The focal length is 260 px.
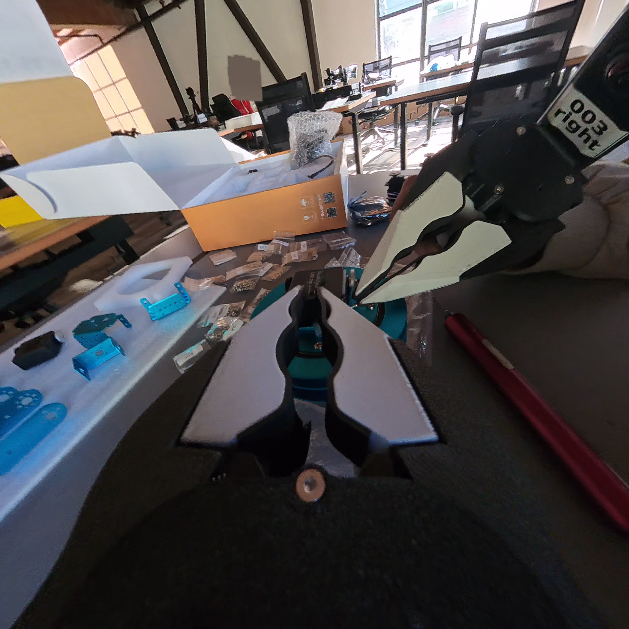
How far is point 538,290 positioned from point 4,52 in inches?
55.58

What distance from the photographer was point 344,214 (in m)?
0.45

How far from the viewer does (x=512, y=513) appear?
0.168ft

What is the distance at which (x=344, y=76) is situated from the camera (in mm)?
3456

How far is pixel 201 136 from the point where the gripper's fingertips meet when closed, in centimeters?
73.8

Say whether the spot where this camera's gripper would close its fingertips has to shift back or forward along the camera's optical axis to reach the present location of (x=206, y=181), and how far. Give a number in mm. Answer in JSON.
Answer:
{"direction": "forward", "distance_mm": 435}

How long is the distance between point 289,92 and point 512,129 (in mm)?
2250

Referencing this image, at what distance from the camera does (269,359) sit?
0.09 metres

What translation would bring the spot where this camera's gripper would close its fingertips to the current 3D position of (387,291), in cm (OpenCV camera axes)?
(4.7, -0.1, 2.0)

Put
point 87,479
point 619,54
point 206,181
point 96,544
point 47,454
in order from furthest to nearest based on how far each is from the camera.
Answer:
point 206,181 → point 47,454 → point 87,479 → point 619,54 → point 96,544

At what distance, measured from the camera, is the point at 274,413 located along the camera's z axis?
2.73 inches

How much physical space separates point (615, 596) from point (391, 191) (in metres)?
0.53

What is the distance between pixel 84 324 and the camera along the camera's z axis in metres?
0.35

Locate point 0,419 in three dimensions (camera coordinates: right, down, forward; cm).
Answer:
(-31.7, 10.6, 26.6)

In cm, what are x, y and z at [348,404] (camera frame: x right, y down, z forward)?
(0.9, 2.5, 7.2)

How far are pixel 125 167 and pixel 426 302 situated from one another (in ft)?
1.65

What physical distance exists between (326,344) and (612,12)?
6.37 meters

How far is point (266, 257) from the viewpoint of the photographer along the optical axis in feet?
1.47

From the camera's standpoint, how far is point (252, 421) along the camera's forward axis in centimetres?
6.8

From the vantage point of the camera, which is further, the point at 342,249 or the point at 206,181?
the point at 206,181

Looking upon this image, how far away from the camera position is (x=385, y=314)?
186mm

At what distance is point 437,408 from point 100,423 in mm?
321

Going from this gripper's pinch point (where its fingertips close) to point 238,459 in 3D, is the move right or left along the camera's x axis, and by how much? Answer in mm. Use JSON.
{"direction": "left", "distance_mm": 17}

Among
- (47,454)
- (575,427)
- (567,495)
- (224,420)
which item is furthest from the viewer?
(47,454)

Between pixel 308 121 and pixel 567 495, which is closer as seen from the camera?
pixel 567 495

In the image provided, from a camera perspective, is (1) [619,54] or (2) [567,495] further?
(2) [567,495]

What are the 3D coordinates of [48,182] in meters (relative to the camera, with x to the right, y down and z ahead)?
(-0.460, -0.228, 0.457)
